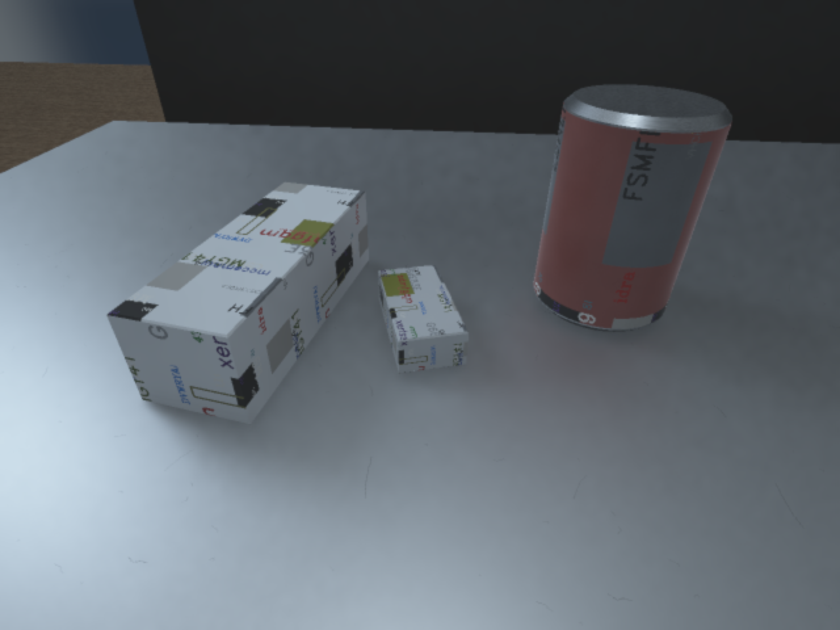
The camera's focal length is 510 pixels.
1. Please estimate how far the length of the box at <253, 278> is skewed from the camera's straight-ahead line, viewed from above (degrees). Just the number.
14
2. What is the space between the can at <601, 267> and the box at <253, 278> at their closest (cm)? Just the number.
10.6
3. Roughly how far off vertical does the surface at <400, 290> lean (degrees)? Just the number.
90
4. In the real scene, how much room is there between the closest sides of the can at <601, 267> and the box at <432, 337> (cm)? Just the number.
5.5
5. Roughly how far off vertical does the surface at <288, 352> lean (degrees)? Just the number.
0
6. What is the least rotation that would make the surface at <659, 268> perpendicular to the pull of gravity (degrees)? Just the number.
90
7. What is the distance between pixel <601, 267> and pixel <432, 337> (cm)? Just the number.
9.1
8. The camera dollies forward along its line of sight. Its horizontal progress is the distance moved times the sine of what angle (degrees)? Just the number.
55
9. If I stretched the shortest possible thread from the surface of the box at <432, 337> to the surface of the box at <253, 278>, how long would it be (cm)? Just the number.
2.1
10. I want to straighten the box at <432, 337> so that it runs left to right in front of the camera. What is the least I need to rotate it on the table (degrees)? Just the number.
78
